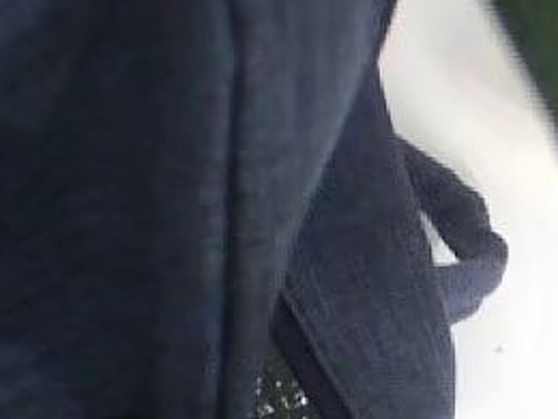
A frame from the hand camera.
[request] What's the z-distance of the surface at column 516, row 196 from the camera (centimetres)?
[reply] 34.1 cm
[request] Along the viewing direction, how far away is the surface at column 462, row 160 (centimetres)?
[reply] 33.6 cm
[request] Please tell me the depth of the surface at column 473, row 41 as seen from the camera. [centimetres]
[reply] 33.5 cm
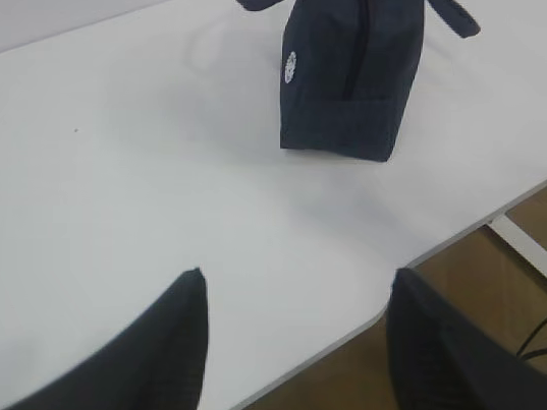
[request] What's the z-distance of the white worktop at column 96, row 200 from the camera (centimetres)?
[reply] 54.9 cm
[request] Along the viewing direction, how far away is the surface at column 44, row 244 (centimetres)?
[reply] 51.9 cm
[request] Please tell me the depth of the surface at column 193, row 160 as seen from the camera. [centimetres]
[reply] 57.6 cm
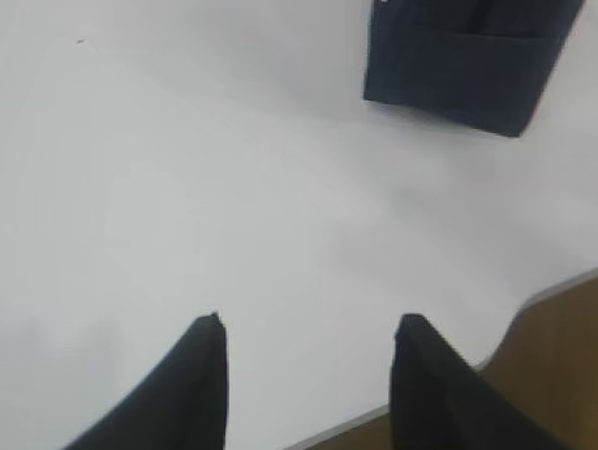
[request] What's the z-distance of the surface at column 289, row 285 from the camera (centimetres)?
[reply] 42.6 cm
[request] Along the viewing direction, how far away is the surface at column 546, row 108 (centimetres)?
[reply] 51.3 cm
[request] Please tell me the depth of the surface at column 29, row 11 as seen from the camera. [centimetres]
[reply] 58.8 cm
